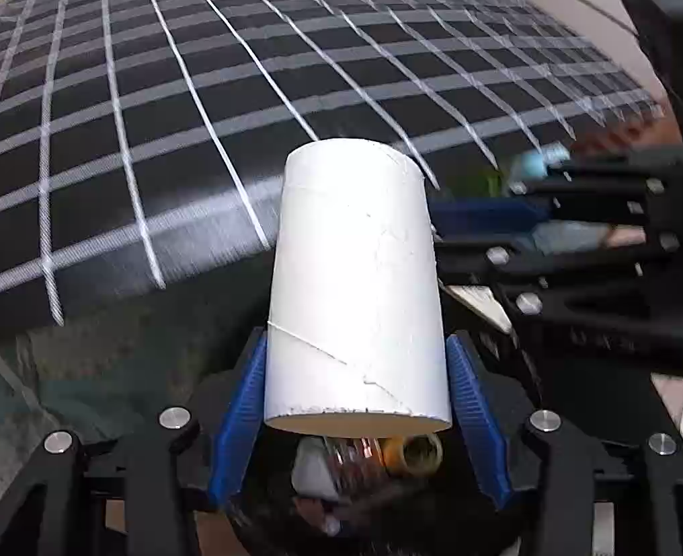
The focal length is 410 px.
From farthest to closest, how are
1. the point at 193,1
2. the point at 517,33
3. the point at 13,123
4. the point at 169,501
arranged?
the point at 517,33 > the point at 193,1 > the point at 13,123 > the point at 169,501

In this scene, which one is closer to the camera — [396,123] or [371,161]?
[371,161]

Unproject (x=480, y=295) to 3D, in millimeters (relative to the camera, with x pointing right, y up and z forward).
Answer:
(106, -15, 302)

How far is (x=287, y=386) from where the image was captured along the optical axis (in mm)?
104

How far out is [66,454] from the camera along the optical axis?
0.209ft

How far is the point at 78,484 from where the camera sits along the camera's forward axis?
0.06 meters

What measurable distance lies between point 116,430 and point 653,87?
1.95 metres

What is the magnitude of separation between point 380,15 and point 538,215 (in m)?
0.26

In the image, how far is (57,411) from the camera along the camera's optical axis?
1.157 ft

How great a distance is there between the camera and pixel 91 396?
0.37 m

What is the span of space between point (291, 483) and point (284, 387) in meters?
0.31

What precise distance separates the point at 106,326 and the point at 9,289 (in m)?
0.29

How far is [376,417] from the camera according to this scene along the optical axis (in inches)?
4.01

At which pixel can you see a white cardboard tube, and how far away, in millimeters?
(357, 289), 113 millimeters

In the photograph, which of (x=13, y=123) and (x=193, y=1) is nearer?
(x=13, y=123)

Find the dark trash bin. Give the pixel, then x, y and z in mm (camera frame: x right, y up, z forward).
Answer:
(376, 552), at (19, -169, 212)

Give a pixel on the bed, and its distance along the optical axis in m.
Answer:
[188, 94], 0.216 m

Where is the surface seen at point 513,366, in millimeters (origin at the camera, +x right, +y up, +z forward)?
(129, -70, 291)

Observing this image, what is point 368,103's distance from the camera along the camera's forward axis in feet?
0.76

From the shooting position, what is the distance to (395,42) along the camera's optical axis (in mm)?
284
